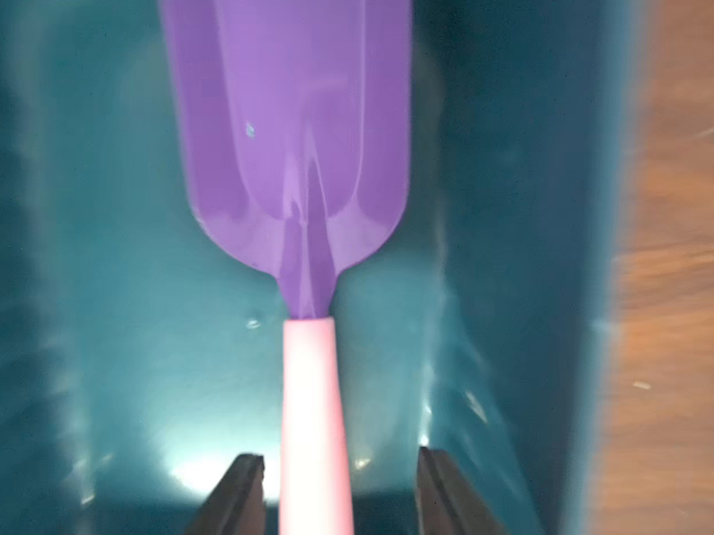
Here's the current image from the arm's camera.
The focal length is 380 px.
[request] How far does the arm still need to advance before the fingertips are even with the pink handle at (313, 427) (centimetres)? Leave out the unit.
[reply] 2.1
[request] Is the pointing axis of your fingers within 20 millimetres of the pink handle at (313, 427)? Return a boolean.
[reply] True
